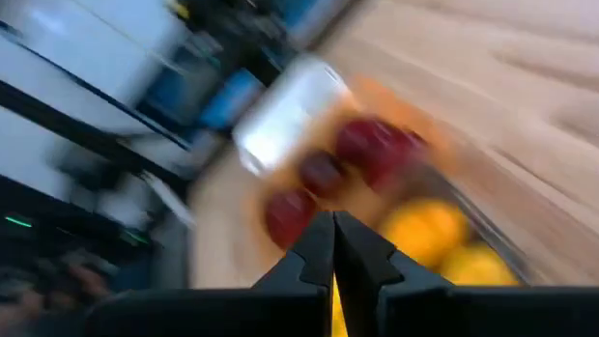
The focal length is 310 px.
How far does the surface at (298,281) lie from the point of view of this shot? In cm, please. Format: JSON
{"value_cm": 6.0}
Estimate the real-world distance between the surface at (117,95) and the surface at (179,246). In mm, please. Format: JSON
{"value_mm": 3043}
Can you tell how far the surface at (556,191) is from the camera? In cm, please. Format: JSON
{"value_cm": 25.1}
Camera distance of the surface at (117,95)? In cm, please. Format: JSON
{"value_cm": 315.2}
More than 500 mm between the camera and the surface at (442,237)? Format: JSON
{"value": false}
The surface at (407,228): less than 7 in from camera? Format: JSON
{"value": false}
